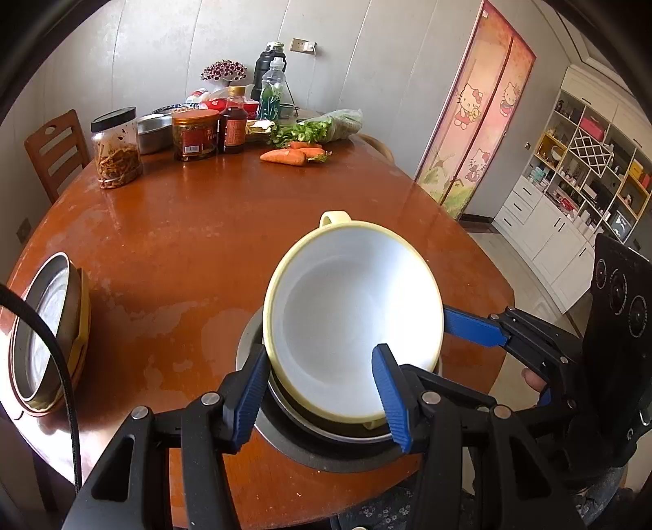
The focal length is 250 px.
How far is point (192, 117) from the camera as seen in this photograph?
0.354 metres

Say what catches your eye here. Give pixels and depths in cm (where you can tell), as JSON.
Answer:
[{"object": "round table", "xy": [196, 228], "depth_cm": 28.5}, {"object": "yellow-rimmed bowl", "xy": [351, 322], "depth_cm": 16.1}, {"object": "metal bowl", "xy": [344, 428]}]

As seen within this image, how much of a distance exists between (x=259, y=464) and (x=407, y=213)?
445 millimetres

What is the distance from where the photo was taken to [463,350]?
0.251 meters

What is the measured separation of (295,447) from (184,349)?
0.127 metres

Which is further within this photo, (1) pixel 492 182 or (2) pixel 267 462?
(1) pixel 492 182

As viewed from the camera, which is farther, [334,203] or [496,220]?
[496,220]

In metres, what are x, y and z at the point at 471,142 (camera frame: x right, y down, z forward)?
(1.201, -1.157, 1.532)

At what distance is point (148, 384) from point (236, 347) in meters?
0.086

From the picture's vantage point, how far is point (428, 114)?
4.224 ft

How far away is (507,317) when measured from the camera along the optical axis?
0.471 feet

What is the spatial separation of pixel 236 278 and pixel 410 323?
17.6cm

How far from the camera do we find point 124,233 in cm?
25.2

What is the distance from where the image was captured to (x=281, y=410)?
5.15 inches

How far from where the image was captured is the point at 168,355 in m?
0.177

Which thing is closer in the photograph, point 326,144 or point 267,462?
point 267,462

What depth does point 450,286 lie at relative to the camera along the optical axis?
322mm

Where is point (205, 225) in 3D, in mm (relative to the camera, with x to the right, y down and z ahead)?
(-153, -77, 293)
